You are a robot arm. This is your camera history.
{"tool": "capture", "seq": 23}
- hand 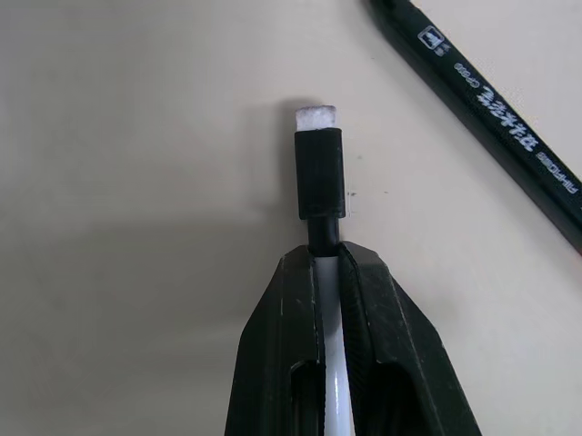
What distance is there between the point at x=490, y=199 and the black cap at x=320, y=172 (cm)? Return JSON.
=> {"estimate_cm": 5.3}
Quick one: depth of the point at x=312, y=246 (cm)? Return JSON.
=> {"estimate_cm": 9.4}
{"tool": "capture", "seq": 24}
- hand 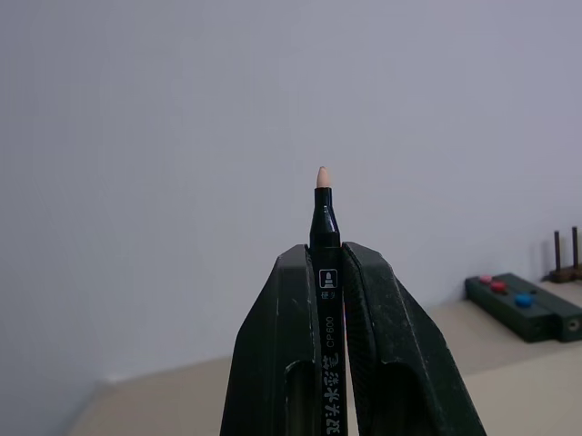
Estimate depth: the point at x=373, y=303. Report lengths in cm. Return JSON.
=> {"estimate_cm": 7.0}
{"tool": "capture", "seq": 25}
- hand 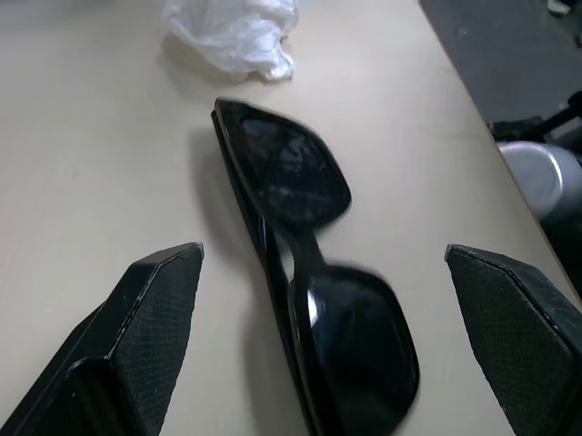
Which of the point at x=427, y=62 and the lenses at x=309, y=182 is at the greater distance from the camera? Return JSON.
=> {"estimate": "point at x=427, y=62"}
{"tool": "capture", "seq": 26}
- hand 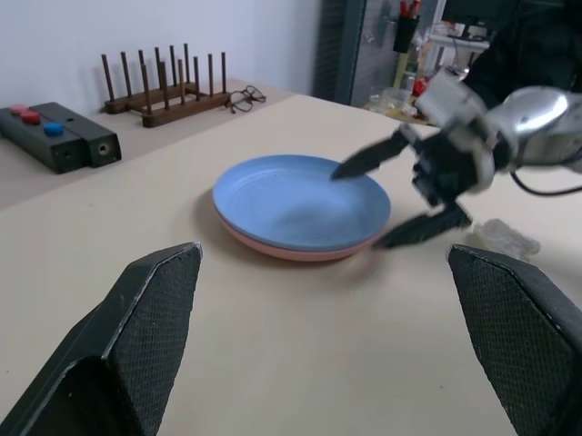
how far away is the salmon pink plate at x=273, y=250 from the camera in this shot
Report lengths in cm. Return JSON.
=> {"estimate_cm": 31.5}
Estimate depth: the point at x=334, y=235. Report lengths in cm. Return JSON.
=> {"estimate_cm": 36.4}
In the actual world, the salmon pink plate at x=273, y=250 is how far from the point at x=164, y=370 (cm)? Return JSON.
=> {"estimate_cm": 24.0}
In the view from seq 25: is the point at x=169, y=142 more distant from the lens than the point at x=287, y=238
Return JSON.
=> {"estimate": true}
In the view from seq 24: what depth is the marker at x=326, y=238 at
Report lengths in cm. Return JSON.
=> {"estimate_cm": 9.8}
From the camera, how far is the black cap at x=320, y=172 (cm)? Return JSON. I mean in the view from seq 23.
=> {"estimate_cm": 9.3}
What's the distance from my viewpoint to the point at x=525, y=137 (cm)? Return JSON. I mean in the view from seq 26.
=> {"estimate_cm": 30.1}
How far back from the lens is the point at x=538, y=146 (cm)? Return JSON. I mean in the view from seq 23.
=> {"estimate_cm": 9.7}
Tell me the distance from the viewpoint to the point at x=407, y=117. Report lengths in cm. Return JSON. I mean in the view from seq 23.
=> {"estimate_cm": 10.3}
